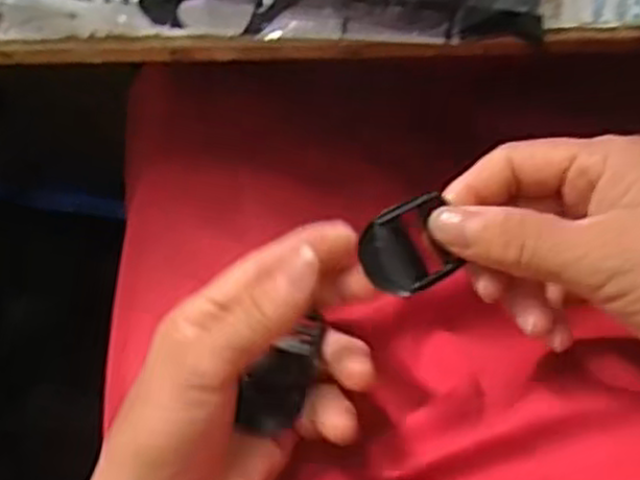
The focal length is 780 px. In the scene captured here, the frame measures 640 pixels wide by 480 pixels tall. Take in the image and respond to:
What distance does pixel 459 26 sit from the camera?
308 mm

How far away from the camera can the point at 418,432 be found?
0.31m

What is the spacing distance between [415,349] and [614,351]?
3.27 inches

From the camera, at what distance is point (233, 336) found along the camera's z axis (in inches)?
10.82

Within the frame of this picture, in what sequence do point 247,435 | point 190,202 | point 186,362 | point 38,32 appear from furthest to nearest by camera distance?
point 190,202, point 38,32, point 247,435, point 186,362

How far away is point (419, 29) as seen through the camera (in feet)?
1.02

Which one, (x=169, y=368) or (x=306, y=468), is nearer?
(x=169, y=368)

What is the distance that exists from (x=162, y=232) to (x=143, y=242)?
0.67 inches

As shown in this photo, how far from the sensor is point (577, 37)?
1.053 feet

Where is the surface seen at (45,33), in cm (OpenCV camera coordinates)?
(-12.1, -9.1, 34.0)

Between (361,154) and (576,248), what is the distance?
0.16 m

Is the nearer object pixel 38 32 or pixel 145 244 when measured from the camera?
pixel 38 32

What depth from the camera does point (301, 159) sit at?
0.39 meters

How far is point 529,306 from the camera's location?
0.28 m

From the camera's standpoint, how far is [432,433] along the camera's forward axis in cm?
31.0

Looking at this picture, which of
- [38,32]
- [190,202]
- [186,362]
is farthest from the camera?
[190,202]

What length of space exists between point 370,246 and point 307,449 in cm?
10.0

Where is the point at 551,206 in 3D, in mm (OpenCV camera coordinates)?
(87, -13, 295)

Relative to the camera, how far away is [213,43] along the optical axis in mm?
331

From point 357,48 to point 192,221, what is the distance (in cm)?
11.5

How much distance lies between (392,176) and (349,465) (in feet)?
0.49

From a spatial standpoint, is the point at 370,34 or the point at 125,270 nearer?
the point at 370,34

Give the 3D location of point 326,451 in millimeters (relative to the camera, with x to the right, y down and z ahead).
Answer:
(3, 88, 326)
